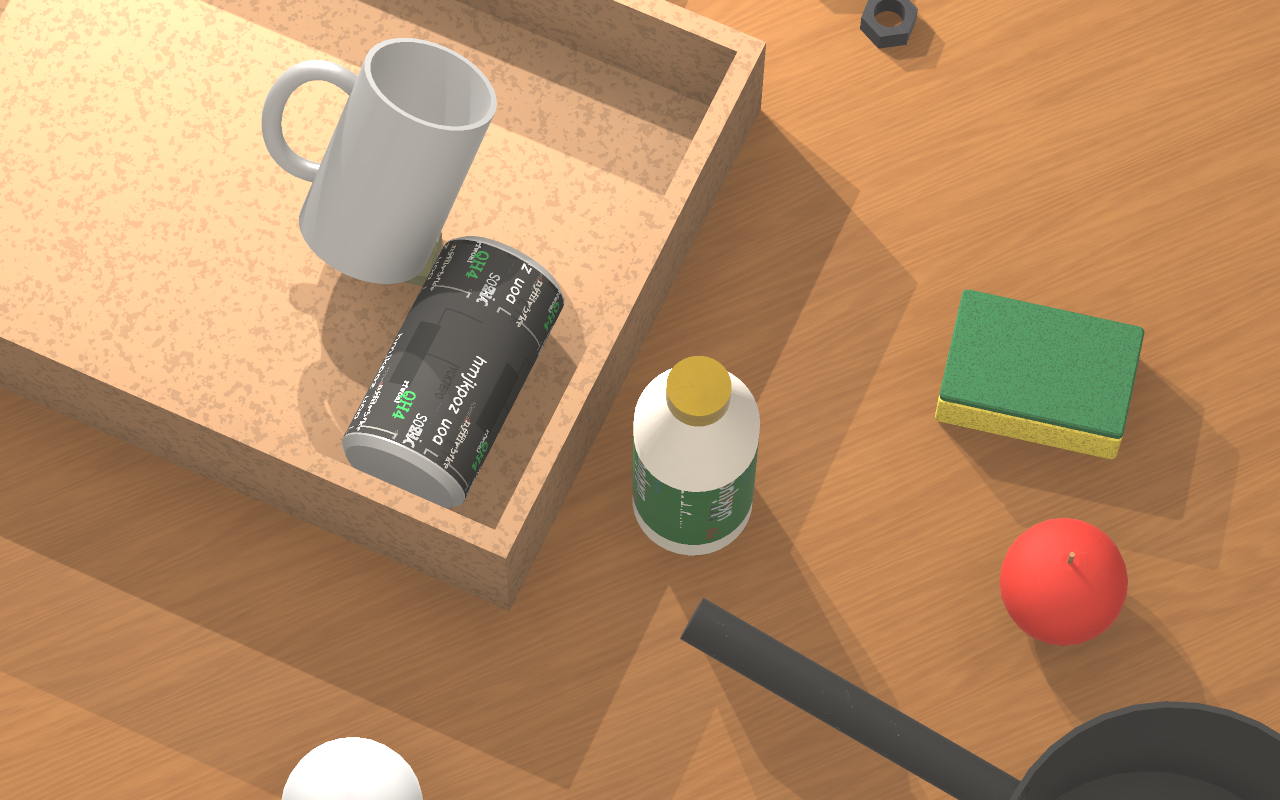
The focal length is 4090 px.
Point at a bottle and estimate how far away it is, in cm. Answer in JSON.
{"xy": [694, 457], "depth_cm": 189.9}
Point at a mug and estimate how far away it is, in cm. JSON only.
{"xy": [386, 155], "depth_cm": 195.4}
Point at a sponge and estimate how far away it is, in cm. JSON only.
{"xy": [1039, 374], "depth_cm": 200.2}
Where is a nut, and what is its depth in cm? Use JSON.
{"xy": [888, 33], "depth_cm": 209.5}
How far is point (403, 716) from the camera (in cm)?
196.9
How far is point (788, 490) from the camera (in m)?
2.014
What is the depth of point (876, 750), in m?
1.863
